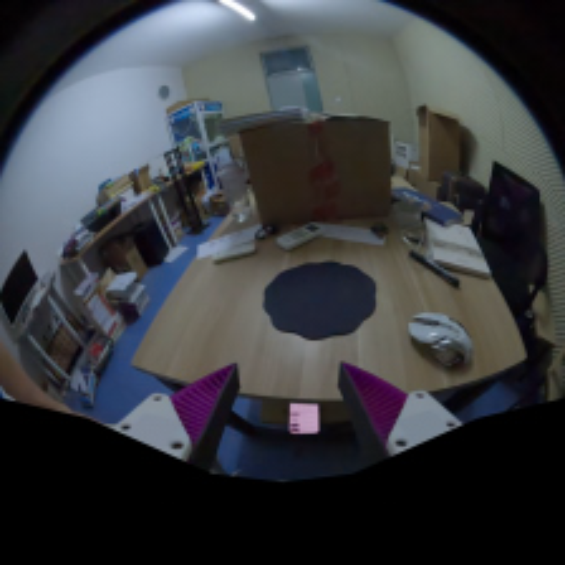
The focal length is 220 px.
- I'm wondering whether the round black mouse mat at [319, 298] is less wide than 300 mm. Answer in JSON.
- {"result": true}
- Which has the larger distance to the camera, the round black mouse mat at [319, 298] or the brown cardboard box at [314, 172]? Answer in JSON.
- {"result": "brown cardboard box"}
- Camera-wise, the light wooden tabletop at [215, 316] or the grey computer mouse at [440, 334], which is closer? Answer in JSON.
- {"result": "grey computer mouse"}
